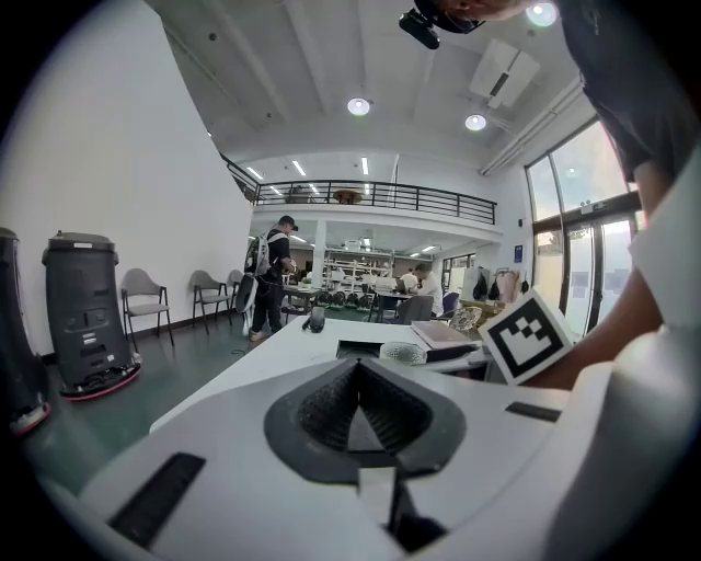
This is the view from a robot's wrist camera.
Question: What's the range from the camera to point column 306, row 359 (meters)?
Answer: Roughly 0.39m.

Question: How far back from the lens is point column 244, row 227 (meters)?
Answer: Roughly 2.78m.

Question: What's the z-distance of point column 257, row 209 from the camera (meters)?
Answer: 4.47m or so.

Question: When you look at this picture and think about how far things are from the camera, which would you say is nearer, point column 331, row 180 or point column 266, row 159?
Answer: Point column 331, row 180, by the look of it.

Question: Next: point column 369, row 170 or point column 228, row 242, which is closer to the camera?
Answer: That would be point column 228, row 242.

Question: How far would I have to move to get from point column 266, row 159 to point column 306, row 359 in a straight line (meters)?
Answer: Just about 7.81m.

